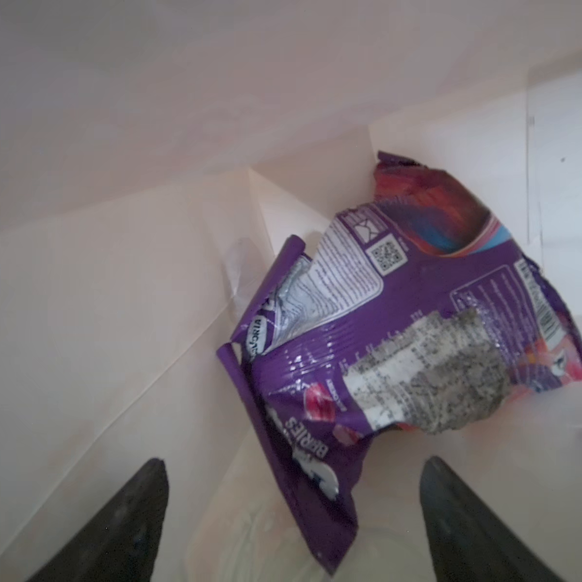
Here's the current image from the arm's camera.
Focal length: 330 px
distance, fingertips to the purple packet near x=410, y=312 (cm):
11.1
